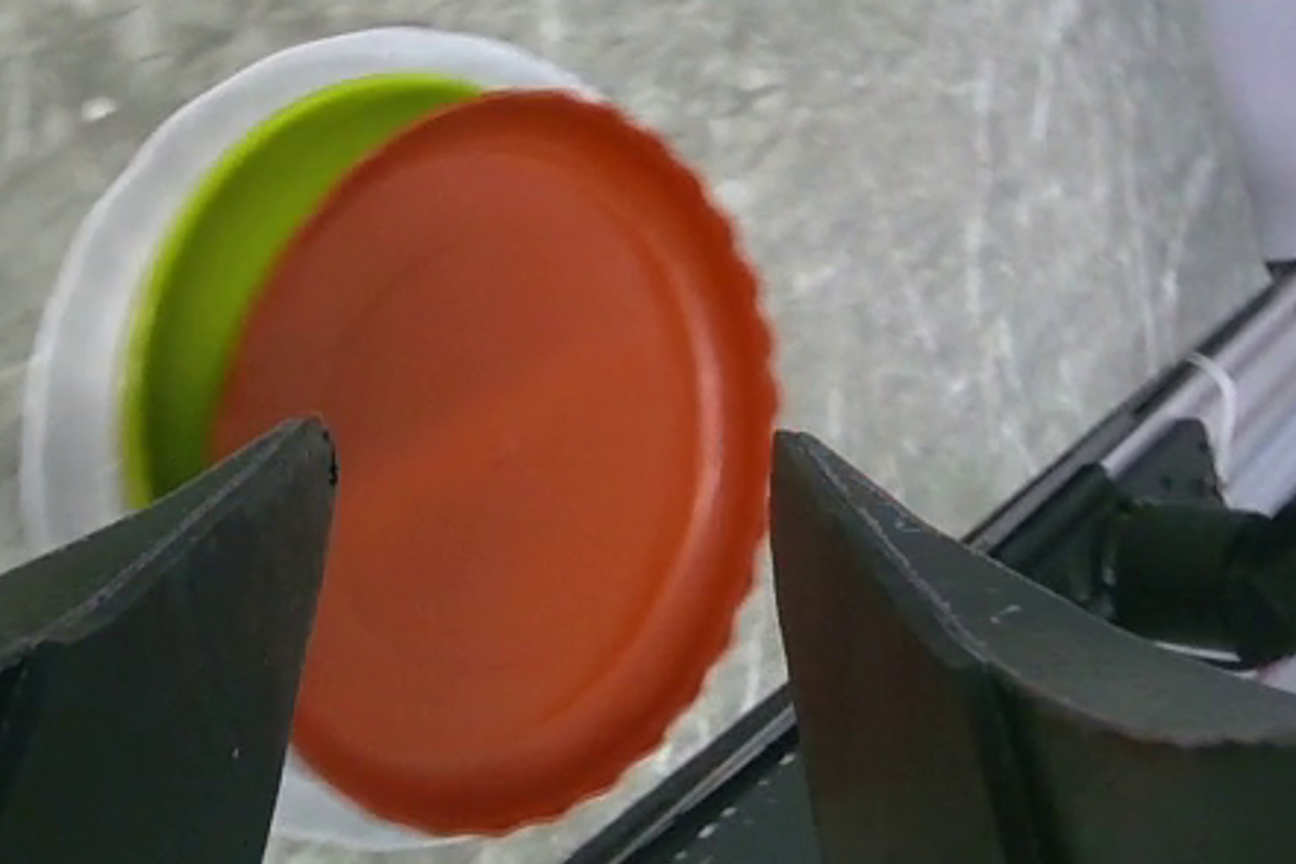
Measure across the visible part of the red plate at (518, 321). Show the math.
Physical span: about 16.8 cm
Opposite edges: (420, 126), (599, 787)
Apparent span = sqrt((599 - 420)^2 + (787 - 126)^2) = 685 px
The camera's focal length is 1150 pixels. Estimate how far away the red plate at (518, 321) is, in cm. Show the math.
Distance = focal length * physical span / apparent span = 1150 * 16.8 / 685 = 28.2 cm
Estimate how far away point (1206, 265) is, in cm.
62.5
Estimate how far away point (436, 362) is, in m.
0.272
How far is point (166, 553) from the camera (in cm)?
9.8
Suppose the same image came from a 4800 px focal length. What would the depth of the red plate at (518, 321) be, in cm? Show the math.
Distance = focal length * physical span / apparent span = 4800 * 16.8 / 685 = 117.7 cm
